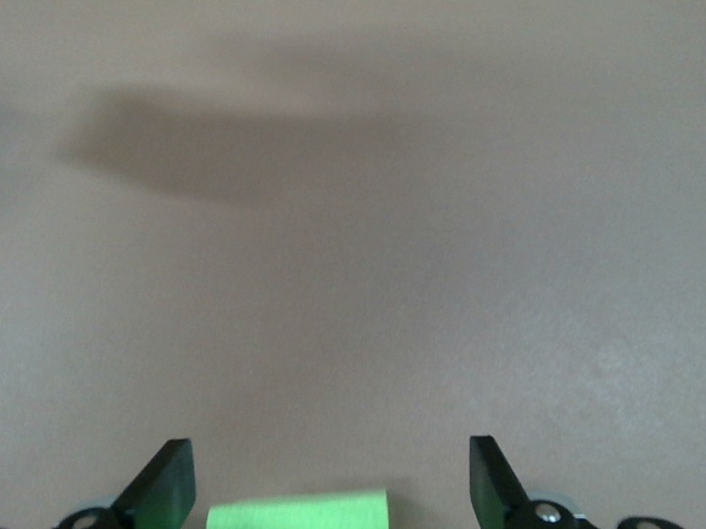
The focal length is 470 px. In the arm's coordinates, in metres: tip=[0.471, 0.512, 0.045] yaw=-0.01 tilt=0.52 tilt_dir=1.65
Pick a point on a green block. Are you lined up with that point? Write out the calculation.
Green block: at (325, 527)
Spot straight below the gripper: (344, 450)
Error right in the picture: about 0.000 m
Error up in the picture: about -0.025 m
Picture right, in the arm's axes = (cos(yaw), sin(yaw)) = (cos(-0.01), sin(-0.01)) = (1.000, -0.010)
Picture up, in the arm's axes = (-sin(yaw), cos(yaw)) = (0.010, 1.000)
Move = error right * picture right + error up * picture up = 0.000 * (1.000, -0.010) + (-0.025) * (0.010, 1.000) = (0.000, -0.025) m
New position = tip + move = (0.471, 0.512) + (0.000, -0.025) = (0.471, 0.487) m
Length of the move = sqrt(0.000^2 + (-0.025)^2) = 0.025 m
Lined up (within 0.02 m)? 0.025 >= 0.02, so no
